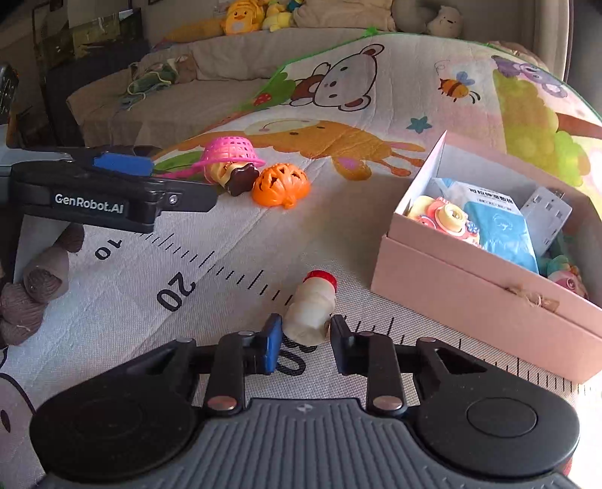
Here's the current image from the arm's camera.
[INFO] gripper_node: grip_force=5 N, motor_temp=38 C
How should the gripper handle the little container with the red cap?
Close the jaws gently around its sides so it isn't squeezed too hard or knocked over.
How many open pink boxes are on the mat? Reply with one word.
One
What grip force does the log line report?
The log line reports a grip force of 5 N.
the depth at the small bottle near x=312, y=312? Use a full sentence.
The depth of the small bottle near x=312, y=312 is 5 inches.
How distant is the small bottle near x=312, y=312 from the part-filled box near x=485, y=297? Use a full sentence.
A string stretched from the part-filled box near x=485, y=297 to the small bottle near x=312, y=312 would measure 4 inches.
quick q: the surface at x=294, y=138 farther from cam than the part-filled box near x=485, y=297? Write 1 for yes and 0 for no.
1
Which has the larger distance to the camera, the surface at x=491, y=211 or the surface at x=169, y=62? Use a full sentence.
For the surface at x=491, y=211 versus the surface at x=169, y=62, the deeper object is the surface at x=169, y=62.
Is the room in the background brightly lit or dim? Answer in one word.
Dim
